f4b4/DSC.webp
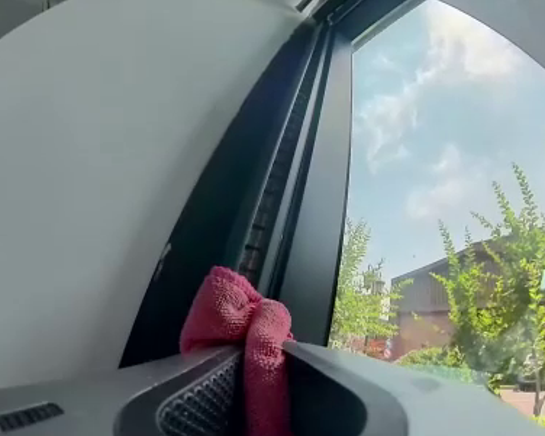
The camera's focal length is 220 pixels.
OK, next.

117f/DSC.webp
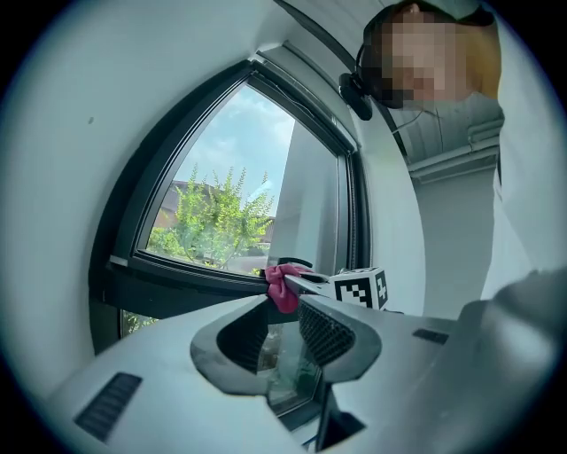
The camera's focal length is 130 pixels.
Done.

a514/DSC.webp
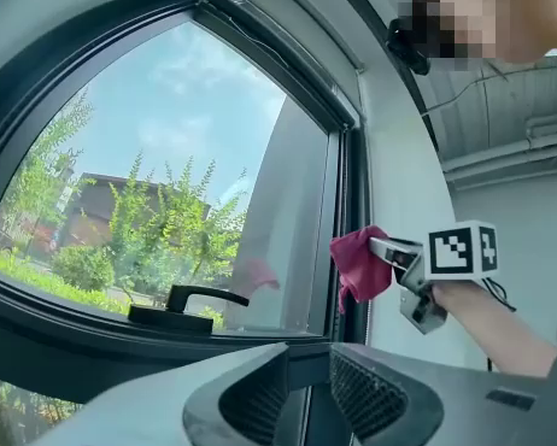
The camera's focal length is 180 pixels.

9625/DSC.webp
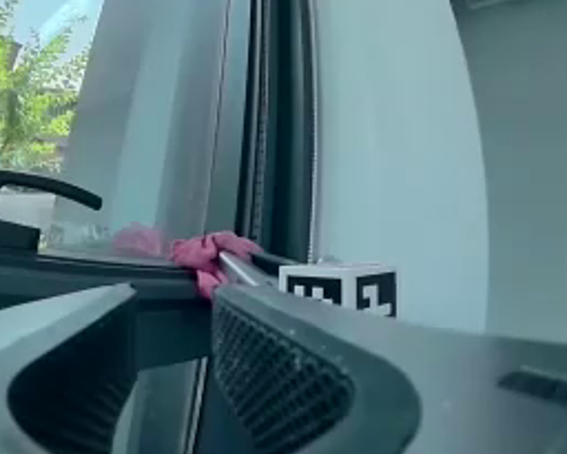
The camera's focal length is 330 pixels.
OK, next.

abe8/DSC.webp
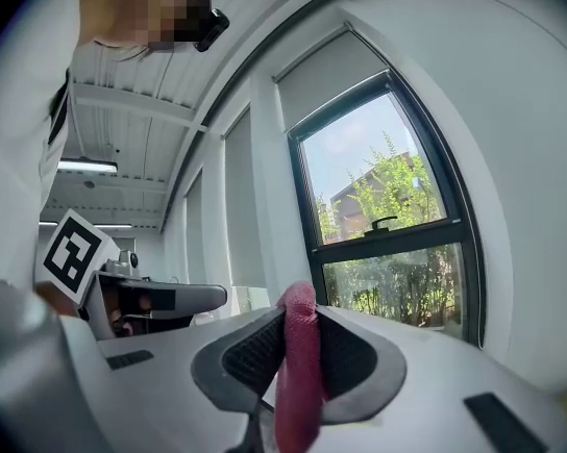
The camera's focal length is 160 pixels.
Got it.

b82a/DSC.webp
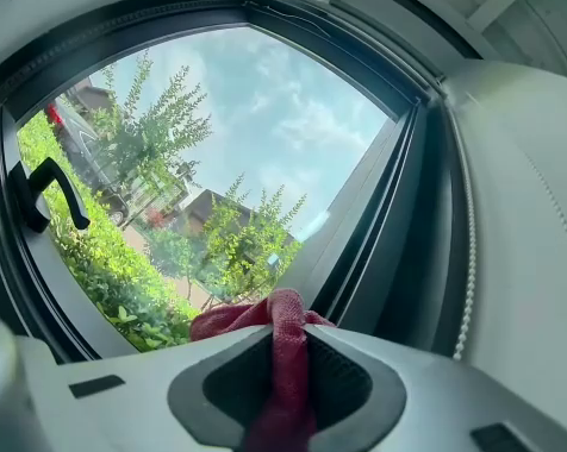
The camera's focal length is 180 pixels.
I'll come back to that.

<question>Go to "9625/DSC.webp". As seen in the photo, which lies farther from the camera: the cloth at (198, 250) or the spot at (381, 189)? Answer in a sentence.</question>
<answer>In terms of distance to the camera, between the cloth at (198, 250) and the spot at (381, 189) the larger belongs to the spot at (381, 189).</answer>
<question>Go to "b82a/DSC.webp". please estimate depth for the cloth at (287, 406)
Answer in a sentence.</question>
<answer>The cloth at (287, 406) has a depth from the camera of 6.8 cm.</answer>
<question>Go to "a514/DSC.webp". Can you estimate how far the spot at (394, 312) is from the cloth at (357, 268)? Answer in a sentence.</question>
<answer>A string stretched from the cloth at (357, 268) to the spot at (394, 312) would measure 19.3 cm.</answer>
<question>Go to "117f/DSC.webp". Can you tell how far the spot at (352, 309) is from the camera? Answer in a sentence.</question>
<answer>Relative to the camera, the spot at (352, 309) sits at a depth of 6.8 cm.</answer>
